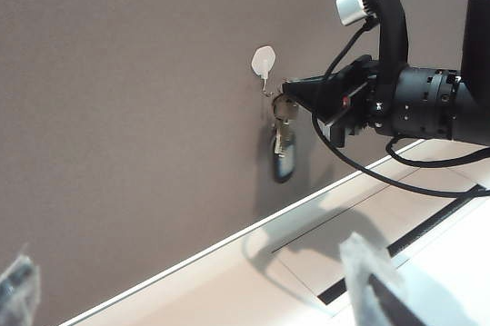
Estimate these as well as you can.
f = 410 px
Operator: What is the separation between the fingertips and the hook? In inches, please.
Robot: ~14 inches.
